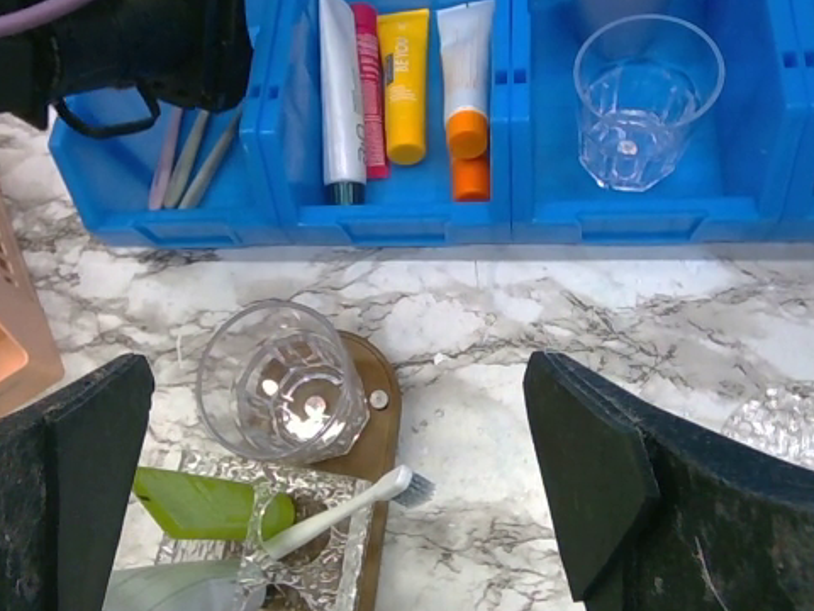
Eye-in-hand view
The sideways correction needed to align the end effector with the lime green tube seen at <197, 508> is 68 mm to the left.
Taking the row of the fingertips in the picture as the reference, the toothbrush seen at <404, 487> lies below it.
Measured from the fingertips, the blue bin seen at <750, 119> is 358 mm away.
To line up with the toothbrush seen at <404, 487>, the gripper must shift right.
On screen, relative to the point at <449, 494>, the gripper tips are higher.
